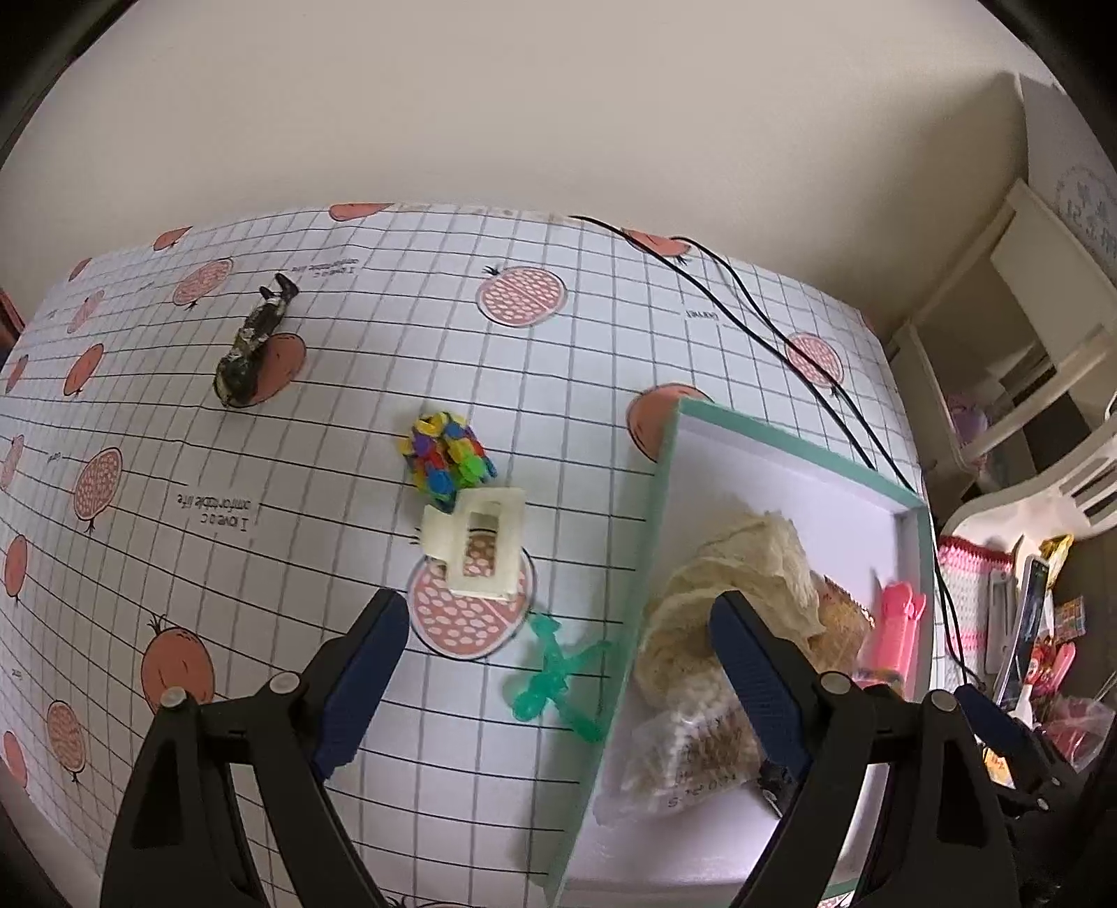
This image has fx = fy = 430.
- In Hebrew reading order, which of the dark figurine or the multicoloured ball would be read last?
- the dark figurine
- A person stands in front of the camera, facing it. Which of their hands, right or left, is farther from the dark figurine?
- left
- Working up from the photo's lower edge, would the green plastic toy be met sooner than the dark figurine?
- yes
